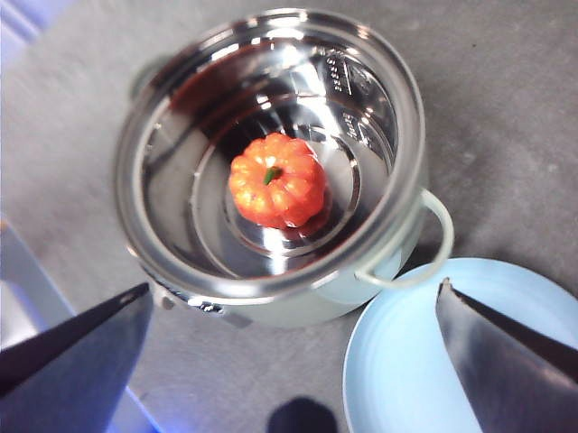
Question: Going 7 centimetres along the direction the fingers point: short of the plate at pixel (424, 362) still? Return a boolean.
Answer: True

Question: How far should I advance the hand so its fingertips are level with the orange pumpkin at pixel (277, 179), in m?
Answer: 0.183 metres.

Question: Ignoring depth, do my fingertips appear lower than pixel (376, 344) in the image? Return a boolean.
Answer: False.

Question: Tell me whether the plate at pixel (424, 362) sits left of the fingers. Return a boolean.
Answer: False

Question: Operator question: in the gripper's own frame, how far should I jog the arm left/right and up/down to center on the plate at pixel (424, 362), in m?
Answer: Right by 0.106 metres, down by 0.162 metres.

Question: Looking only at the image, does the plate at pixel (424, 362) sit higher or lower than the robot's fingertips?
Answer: Lower.

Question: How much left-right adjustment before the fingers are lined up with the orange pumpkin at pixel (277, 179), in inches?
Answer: Left by 0.5 inches.

